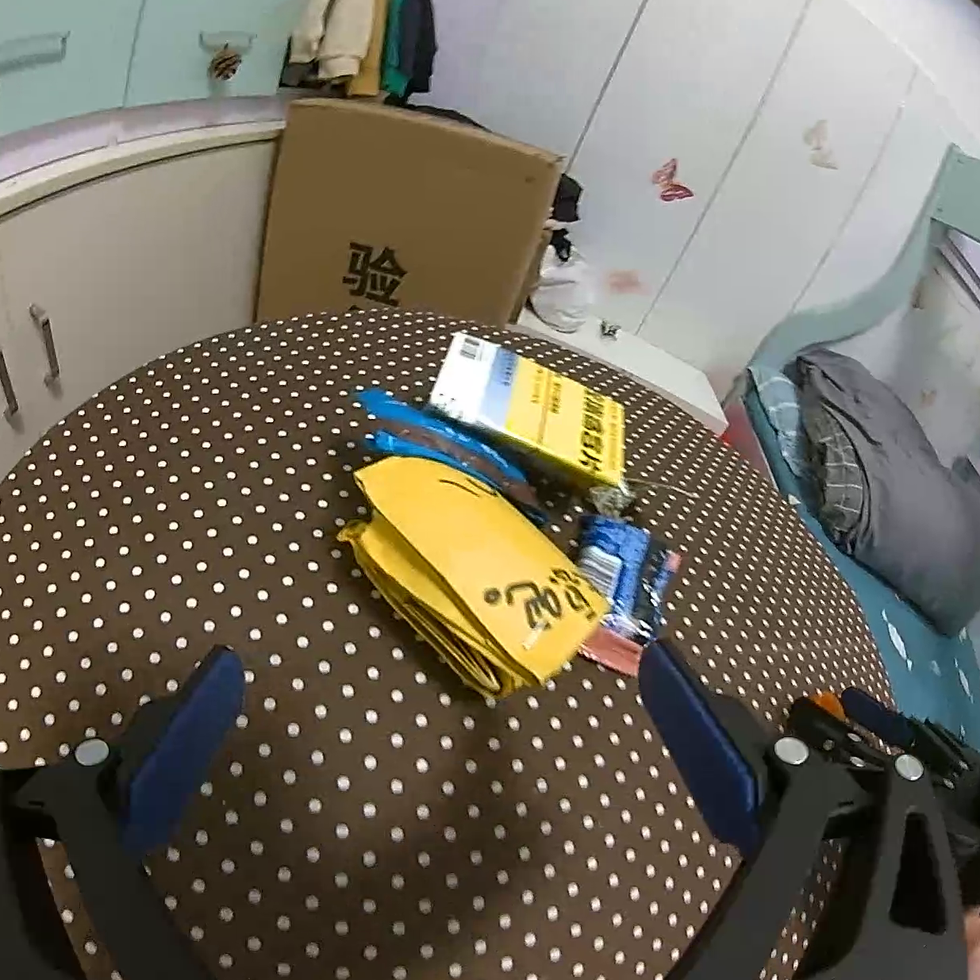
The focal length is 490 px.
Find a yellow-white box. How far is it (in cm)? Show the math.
Position in the image: (539, 409)
Edges: (440, 364), (624, 451)
Size in pixels = sqrt((624 - 440)**2 + (451 - 364)**2) = 204 px
Real size ~ 9.5 cm
Distance from the camera = focal length * real size / size in pixels = 490 * 9.5 / 204 = 22.8 cm
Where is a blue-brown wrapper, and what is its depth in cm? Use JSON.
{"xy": [436, 449], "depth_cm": 17.9}
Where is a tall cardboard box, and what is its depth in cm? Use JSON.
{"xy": [404, 219], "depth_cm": 65.7}
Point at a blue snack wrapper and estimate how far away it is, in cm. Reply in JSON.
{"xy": [626, 568], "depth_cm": 20.6}
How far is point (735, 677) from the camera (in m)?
0.204
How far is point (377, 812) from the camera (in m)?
0.132
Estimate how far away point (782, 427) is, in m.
1.121
